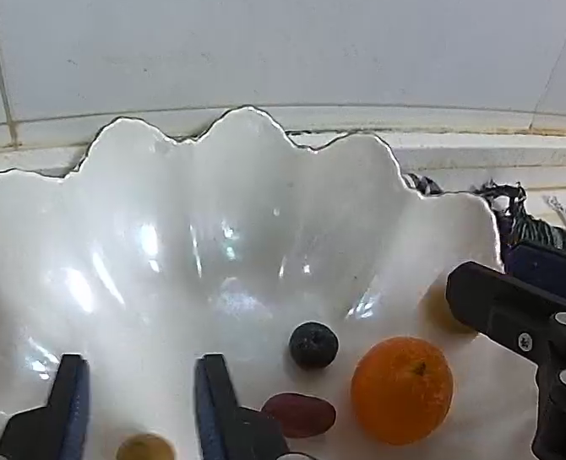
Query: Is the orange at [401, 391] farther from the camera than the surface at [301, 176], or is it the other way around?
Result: surface at [301, 176]
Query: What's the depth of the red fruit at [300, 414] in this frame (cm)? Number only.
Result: 20.8
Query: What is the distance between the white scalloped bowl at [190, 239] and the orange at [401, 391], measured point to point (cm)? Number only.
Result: 12.0
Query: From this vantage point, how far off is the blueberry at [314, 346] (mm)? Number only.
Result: 232
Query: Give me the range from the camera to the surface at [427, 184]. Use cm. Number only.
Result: 31.4
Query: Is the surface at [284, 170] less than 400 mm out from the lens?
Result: Yep.
